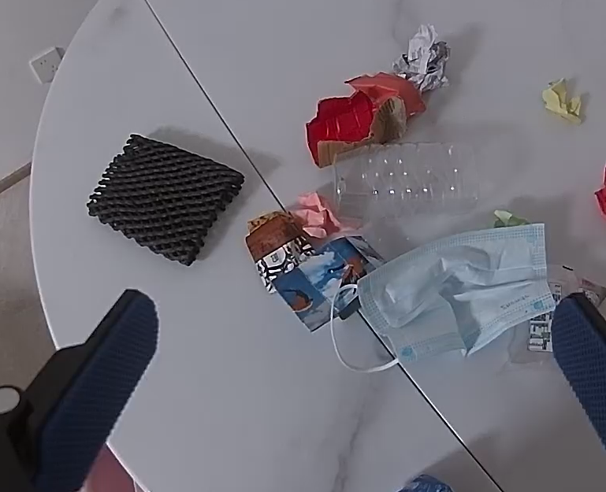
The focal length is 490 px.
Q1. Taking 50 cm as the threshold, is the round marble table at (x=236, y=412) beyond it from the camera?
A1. nope

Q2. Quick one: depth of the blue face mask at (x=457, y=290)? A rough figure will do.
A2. Depth: 37 cm.

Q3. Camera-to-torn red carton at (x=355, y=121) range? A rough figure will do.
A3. It's 42 cm away.

